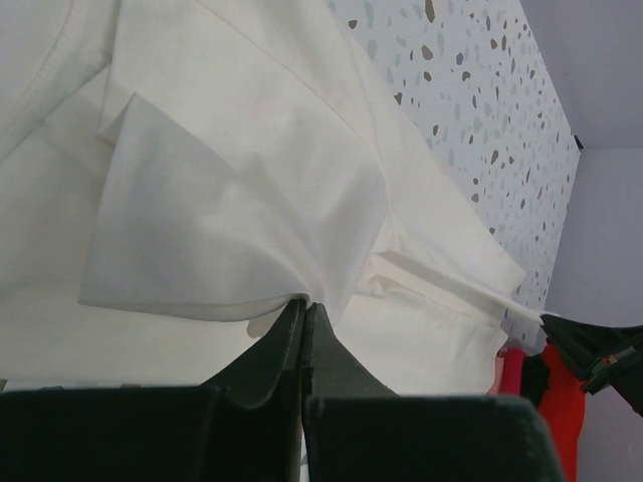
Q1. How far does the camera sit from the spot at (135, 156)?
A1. 17.8 centimetres

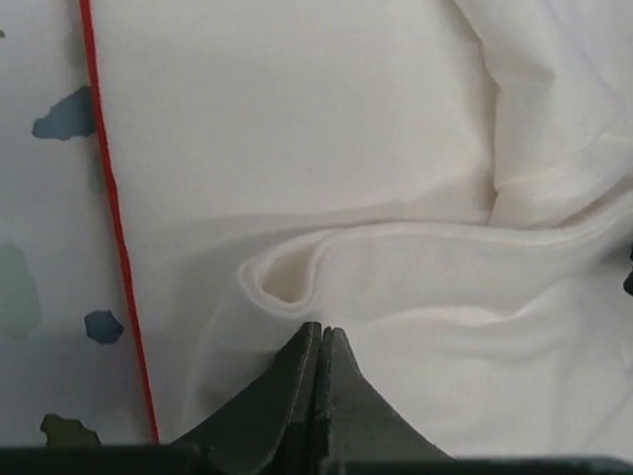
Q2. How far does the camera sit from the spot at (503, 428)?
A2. 20.8 centimetres

